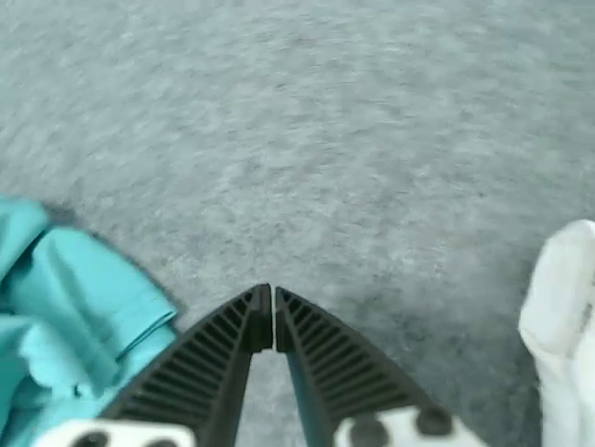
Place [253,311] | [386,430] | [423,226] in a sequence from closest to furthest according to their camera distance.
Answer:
[386,430], [253,311], [423,226]

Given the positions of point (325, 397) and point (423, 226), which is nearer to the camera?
point (325, 397)

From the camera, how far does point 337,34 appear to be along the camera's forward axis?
0.745ft

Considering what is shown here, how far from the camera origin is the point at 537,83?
0.209 metres

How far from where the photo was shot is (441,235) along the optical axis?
0.631 ft

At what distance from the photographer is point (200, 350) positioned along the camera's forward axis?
0.327 feet

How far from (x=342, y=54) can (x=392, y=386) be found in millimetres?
180

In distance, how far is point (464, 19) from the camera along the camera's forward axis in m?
0.222

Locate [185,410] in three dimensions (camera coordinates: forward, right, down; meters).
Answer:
(0.083, -0.020, 0.037)

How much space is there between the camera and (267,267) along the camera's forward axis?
19.2 centimetres

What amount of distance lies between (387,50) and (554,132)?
3.57 inches

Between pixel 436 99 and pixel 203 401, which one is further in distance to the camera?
pixel 436 99

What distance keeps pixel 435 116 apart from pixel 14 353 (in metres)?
0.207

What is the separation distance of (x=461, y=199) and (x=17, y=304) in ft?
0.656

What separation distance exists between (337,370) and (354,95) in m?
0.154

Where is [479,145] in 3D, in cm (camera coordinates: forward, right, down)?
(20.1, 8.9, -3.5)

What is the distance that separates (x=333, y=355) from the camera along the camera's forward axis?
99 mm

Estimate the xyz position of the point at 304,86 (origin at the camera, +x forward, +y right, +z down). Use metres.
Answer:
(0.216, 0.007, -0.068)

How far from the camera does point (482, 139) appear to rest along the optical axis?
20.1 centimetres

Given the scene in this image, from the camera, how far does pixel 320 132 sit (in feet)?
0.682

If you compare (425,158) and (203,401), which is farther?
(425,158)

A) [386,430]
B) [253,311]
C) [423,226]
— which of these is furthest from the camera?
[423,226]

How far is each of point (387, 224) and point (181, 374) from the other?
0.127m
